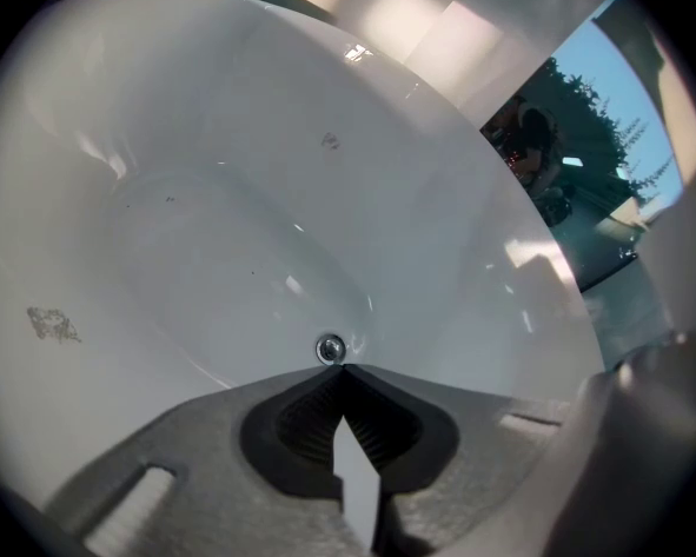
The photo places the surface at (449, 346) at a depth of 0.361 metres.
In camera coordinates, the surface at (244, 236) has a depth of 0.330 metres.
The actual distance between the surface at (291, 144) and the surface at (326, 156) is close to 0.082 metres.
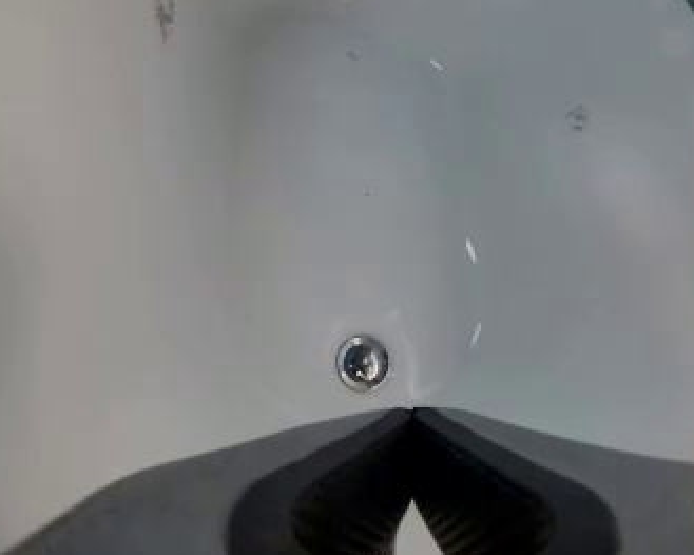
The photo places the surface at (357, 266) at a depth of 0.418 metres.
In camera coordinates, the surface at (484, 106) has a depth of 0.401 metres.
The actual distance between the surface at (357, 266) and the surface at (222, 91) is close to 0.300 metres.
